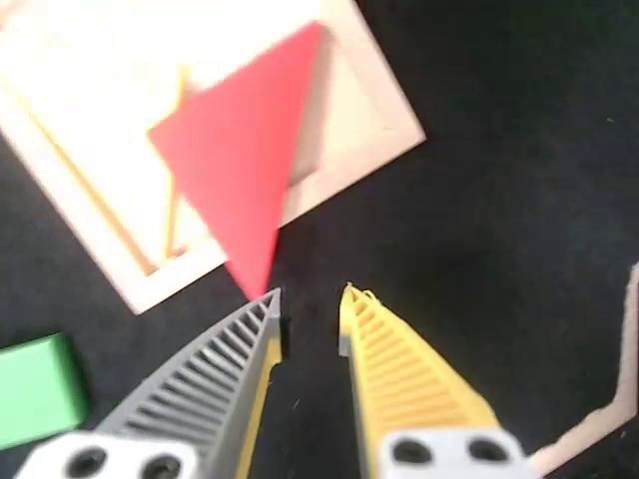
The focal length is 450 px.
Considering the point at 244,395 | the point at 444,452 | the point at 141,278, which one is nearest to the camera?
the point at 444,452

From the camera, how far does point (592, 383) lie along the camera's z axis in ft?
0.600

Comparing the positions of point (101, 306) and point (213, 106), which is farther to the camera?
point (101, 306)

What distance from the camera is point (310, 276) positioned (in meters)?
0.176

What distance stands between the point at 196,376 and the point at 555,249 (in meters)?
0.141

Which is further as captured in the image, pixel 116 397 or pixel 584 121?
pixel 116 397

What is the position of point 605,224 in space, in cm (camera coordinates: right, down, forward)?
(10.9, -0.4, 16.8)

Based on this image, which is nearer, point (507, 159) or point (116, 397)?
point (507, 159)

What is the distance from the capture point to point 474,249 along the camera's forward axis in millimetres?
172

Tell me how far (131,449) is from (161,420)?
0.012 m

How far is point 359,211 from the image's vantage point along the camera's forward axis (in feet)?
0.558

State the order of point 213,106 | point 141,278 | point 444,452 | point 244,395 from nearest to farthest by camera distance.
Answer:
1. point 444,452
2. point 244,395
3. point 213,106
4. point 141,278

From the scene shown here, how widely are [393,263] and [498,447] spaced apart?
103mm

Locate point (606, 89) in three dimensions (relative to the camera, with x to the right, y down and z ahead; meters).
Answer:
(0.104, -0.050, 0.158)

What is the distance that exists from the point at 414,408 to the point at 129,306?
5.12 inches

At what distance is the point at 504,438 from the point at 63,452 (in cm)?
7.0

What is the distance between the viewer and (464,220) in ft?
0.555

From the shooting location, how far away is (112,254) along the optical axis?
173 mm

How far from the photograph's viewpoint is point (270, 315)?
0.387ft

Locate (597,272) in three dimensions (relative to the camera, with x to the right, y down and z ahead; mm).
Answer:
(109, 15, 172)

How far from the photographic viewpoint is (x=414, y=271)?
0.174m

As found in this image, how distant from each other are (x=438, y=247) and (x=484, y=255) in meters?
0.018

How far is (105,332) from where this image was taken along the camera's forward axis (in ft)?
0.596
